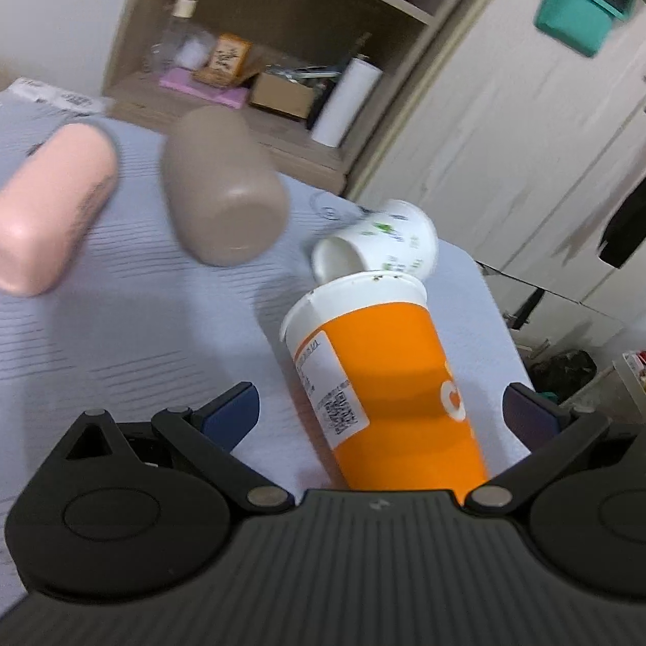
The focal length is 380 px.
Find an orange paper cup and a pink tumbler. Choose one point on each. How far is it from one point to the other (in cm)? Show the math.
Orange paper cup: pixel (362, 339), depth ≈ 16.5 cm
Pink tumbler: pixel (69, 159), depth ≈ 14.8 cm
Gap in the image plane ≈ 18.9 cm
Depth gap = 16.5 − 14.8 = 1.7 cm
Distance = √(gap in the image plane² + depth gap²) = √(18.9² + 1.7²) = 19.0 cm
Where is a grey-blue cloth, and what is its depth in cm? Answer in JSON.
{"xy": [143, 330], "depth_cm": 17.9}
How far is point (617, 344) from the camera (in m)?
1.204
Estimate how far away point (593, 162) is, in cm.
64.0
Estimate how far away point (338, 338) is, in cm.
16.7
